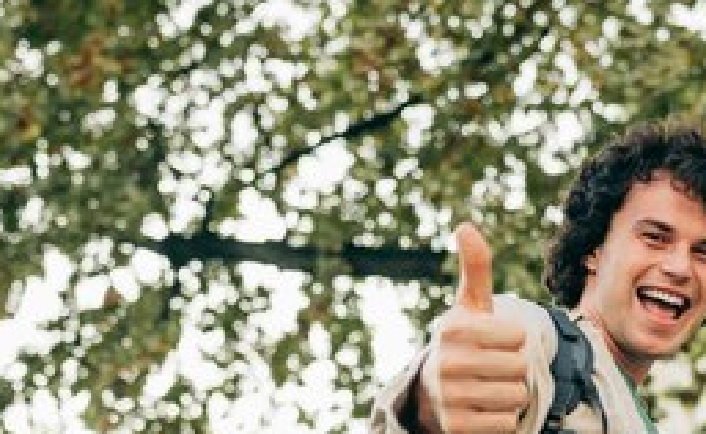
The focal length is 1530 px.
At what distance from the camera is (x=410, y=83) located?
9.53 meters

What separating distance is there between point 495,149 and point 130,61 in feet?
7.82

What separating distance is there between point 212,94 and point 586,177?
7525 millimetres

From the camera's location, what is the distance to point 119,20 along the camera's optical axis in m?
10.4

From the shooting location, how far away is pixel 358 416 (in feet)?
35.5

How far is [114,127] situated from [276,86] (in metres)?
1.15

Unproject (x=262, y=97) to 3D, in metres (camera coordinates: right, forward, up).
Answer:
(-0.61, 10.61, 0.81)

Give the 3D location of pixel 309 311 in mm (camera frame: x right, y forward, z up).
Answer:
(-295, 10390, -642)

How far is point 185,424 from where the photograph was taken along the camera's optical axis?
10.9m

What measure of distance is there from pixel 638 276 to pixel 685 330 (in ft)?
0.46

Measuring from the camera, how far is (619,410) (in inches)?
103

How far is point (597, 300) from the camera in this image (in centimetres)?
301

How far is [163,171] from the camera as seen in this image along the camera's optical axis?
1049 centimetres

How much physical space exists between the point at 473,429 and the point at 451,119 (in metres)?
7.66

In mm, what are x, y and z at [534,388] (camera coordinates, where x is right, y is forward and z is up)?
(291, 2439, -275)

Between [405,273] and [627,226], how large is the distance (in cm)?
701

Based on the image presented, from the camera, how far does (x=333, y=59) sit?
1066cm

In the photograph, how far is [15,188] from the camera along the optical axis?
10175mm
